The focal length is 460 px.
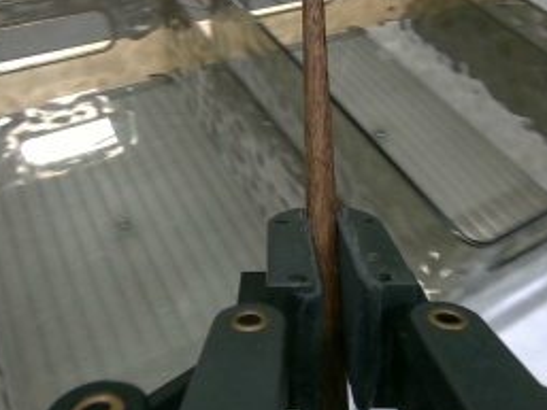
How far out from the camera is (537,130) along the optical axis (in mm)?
300

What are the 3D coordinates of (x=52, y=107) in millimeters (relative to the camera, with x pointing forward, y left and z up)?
(325, 154, 68)

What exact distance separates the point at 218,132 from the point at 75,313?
0.135 m

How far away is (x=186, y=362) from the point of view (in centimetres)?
21.6

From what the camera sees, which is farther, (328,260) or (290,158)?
(290,158)

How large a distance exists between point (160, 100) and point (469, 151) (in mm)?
225

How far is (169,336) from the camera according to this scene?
0.736ft

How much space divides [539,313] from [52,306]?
0.258 m

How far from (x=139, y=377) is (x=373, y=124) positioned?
23.2 centimetres

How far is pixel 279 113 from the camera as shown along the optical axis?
291 mm

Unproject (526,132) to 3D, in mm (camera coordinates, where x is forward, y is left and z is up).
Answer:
(308, -171, 49)

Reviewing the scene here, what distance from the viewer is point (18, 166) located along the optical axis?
0.288 metres

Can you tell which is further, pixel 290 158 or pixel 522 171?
pixel 522 171

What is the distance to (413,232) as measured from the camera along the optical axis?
0.684 ft

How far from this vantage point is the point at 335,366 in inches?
3.26

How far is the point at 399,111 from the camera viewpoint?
0.351 metres

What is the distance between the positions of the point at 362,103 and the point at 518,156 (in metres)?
0.117

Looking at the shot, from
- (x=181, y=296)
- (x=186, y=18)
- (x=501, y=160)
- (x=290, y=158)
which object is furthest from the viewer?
(x=501, y=160)

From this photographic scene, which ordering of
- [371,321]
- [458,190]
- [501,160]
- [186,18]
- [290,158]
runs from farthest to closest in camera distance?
[501,160], [458,190], [186,18], [290,158], [371,321]

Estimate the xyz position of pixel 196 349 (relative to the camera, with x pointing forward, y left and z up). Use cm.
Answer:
(22.1, 3.7, -7.0)

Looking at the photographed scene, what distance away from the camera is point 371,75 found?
0.378 m

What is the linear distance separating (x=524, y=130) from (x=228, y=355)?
1.020 ft
